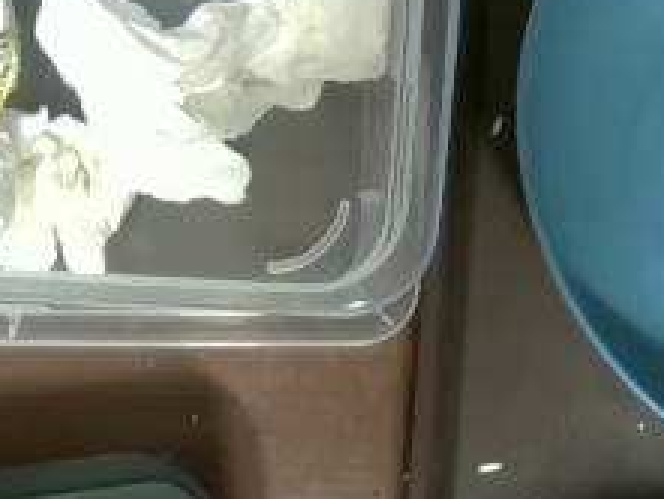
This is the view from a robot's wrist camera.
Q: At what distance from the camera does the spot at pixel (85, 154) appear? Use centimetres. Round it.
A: around 27 centimeters
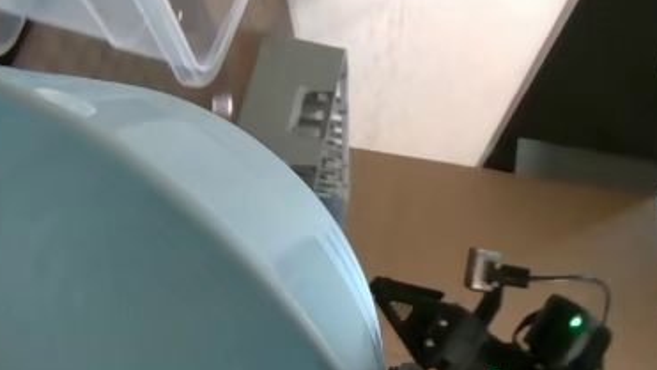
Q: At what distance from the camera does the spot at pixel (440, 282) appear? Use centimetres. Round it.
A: around 116 centimeters
